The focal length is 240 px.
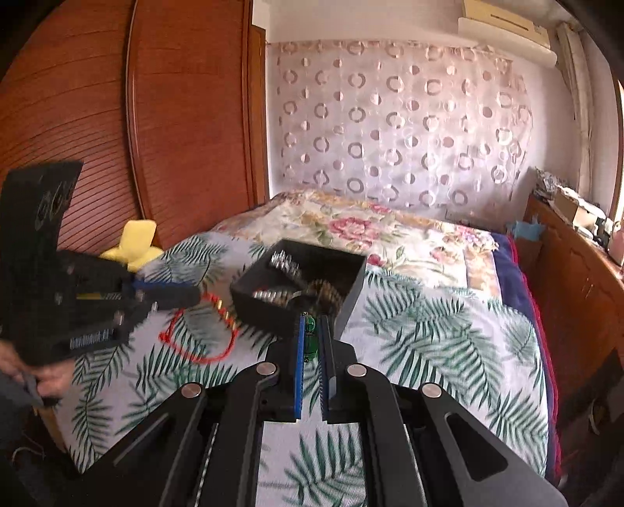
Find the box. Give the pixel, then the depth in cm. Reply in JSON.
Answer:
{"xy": [257, 308], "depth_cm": 25.6}

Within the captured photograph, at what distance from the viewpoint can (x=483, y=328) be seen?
0.845 feet

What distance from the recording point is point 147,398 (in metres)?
0.19

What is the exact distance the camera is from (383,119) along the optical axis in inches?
65.07

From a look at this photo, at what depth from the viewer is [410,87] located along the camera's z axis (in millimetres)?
1402

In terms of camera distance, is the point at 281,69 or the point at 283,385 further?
the point at 281,69

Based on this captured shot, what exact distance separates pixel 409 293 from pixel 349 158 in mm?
1903

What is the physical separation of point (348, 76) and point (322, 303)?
2072 mm

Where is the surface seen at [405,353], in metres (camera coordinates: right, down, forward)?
(0.108, 0.103, 0.244)

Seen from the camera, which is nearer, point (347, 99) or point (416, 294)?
point (416, 294)

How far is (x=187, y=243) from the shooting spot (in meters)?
0.47

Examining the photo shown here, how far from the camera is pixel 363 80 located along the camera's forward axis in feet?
4.99

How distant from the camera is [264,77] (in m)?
1.76

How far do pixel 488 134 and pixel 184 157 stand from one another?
2.08 m

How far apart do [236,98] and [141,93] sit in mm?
584

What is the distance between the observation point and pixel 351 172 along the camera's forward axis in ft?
6.62

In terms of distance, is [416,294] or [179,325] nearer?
[179,325]

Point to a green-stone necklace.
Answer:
[309, 335]

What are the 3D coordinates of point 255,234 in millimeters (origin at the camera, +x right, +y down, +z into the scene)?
(-238, -124, 1020)
